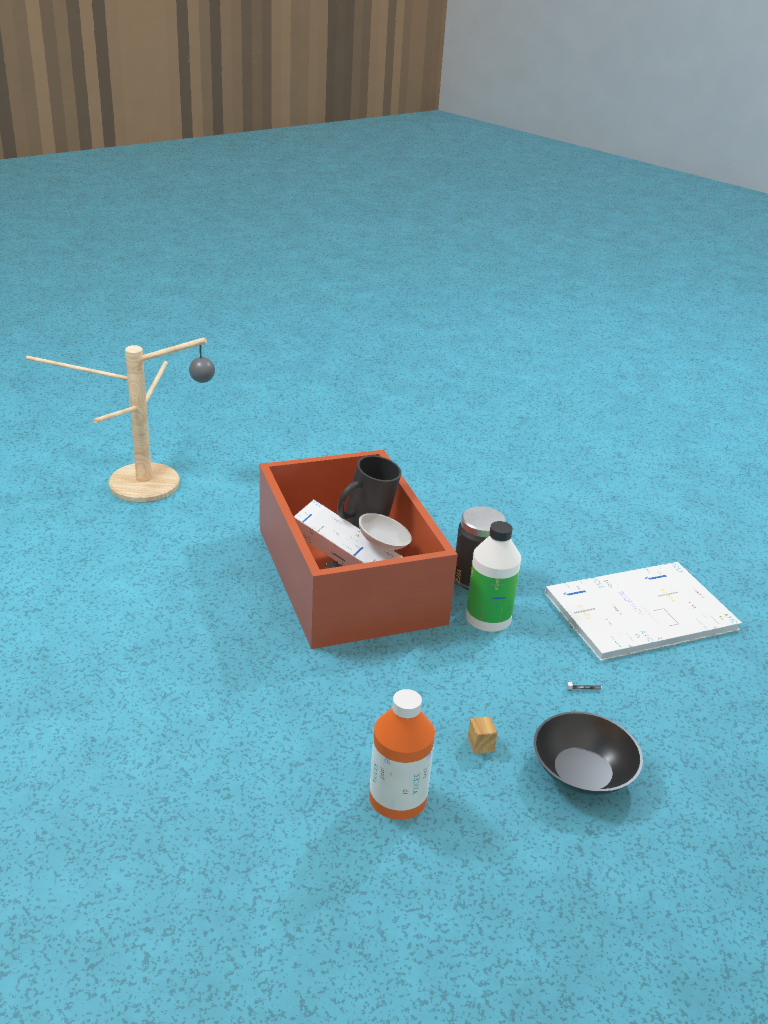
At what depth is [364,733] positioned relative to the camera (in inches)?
47.38

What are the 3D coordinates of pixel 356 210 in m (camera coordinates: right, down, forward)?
(-0.087, -0.959, 3.162)

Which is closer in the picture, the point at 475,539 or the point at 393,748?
the point at 393,748

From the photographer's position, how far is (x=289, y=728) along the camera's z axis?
1203 millimetres

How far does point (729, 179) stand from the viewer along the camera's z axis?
3.777m

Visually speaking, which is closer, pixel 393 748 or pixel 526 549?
pixel 393 748

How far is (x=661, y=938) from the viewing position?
987 mm

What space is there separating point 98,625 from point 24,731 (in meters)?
0.206

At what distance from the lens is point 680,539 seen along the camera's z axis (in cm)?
161.7

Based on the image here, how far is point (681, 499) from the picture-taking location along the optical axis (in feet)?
5.669

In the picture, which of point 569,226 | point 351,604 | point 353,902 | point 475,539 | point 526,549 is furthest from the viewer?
point 569,226

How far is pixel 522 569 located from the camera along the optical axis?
4.981ft

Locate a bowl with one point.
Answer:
(587,752)

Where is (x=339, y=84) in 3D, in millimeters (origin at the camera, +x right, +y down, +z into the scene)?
(-191, -1839, 4278)

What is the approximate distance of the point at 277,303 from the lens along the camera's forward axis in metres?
2.420

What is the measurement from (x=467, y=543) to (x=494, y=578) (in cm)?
9.9

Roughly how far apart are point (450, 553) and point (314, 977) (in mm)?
572

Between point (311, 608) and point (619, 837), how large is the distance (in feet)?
1.542
